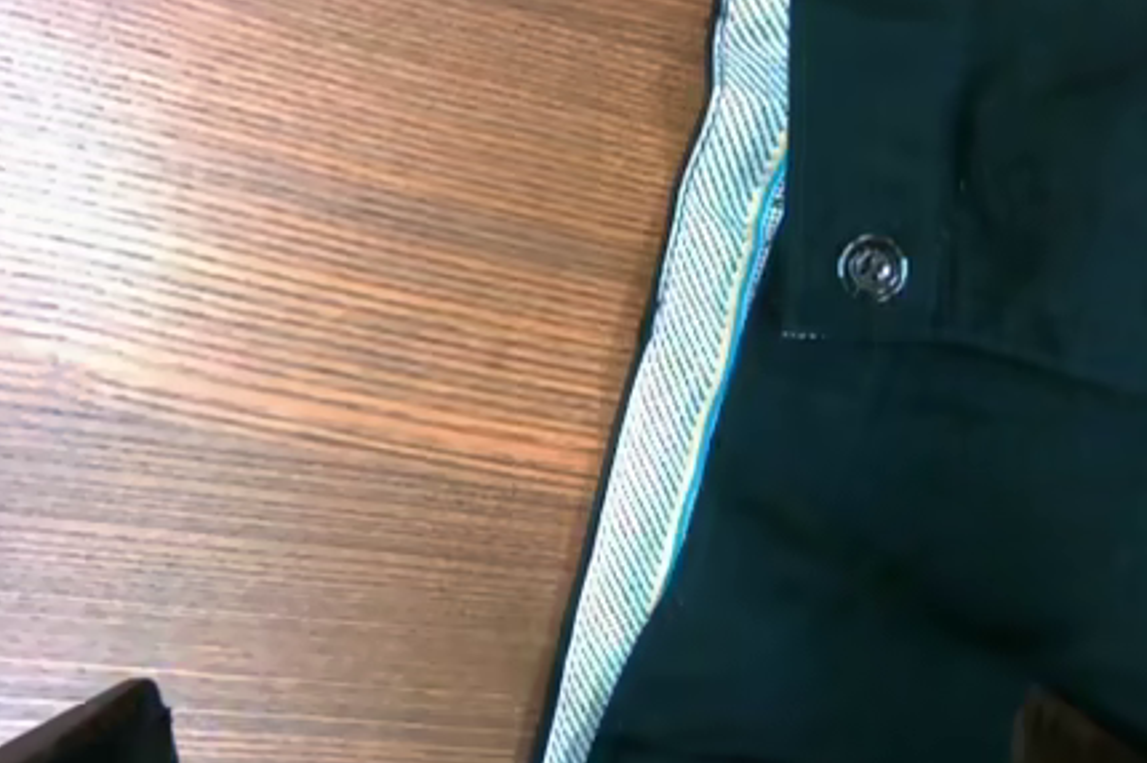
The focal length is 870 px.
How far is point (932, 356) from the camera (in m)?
0.21
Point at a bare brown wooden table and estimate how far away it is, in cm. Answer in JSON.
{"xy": [145, 284], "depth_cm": 18.0}
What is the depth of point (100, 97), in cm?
17.4
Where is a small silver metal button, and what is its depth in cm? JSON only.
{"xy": [873, 268], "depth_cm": 19.7}
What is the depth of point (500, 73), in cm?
18.8
